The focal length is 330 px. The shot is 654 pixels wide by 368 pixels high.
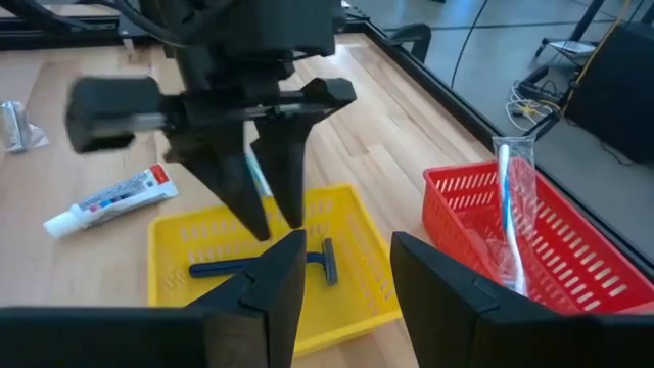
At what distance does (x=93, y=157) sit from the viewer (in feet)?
1.12

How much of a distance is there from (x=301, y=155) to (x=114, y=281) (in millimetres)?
175

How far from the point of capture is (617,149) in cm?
194.4

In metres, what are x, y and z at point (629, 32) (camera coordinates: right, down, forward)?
(1.600, -0.802, 1.722)

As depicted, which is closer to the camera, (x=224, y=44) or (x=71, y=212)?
(x=224, y=44)

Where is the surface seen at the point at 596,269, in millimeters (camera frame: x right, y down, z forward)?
(214, 66, 258)

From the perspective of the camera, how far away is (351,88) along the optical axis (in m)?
0.26

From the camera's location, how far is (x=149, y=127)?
0.16m

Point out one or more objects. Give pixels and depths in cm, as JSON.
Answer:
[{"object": "red tray", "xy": [560, 258], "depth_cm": 28.2}, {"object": "wrapped toothbrush", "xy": [510, 209], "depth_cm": 28.0}]

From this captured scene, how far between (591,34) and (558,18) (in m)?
0.77

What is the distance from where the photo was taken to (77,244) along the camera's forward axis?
0.887 feet

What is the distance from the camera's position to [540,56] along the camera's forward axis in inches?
114.76

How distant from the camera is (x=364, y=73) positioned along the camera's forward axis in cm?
53.3

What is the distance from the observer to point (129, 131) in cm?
15.9

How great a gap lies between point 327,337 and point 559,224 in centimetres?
23.0

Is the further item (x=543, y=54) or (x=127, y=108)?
(x=543, y=54)

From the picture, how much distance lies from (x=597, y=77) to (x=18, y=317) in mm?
2555

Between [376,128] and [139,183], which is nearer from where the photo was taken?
[139,183]
